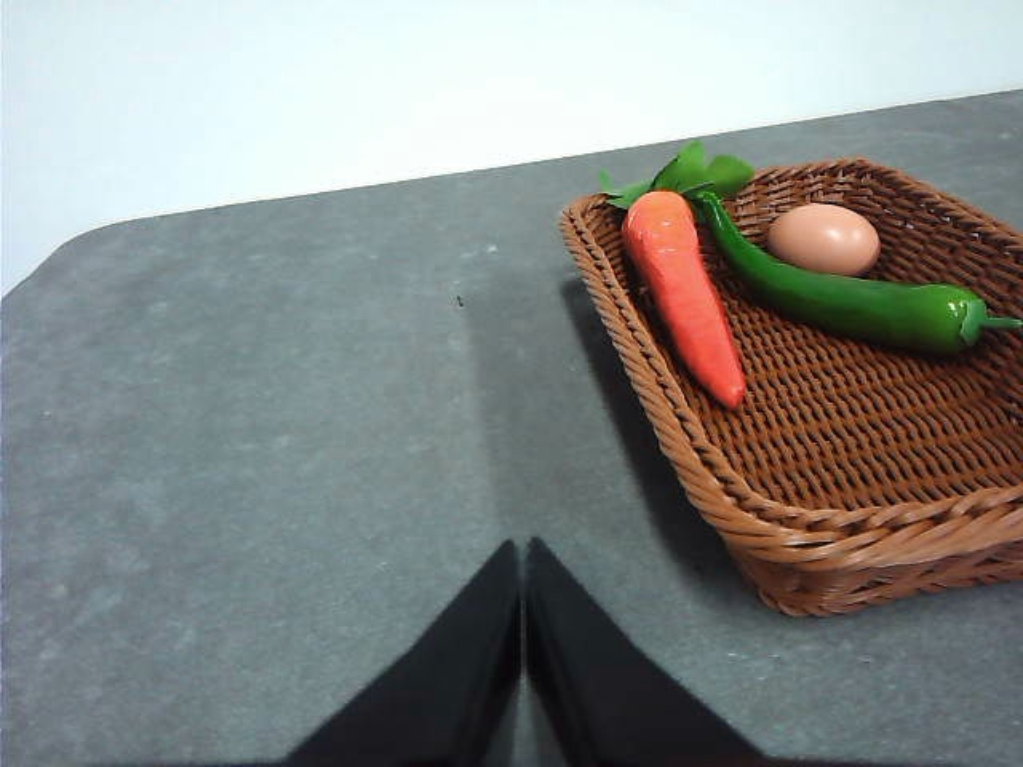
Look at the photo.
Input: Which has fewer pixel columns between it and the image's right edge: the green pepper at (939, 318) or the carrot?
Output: The green pepper
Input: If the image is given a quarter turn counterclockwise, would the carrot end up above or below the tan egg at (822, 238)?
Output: Below
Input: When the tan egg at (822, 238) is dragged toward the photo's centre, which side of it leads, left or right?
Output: Left
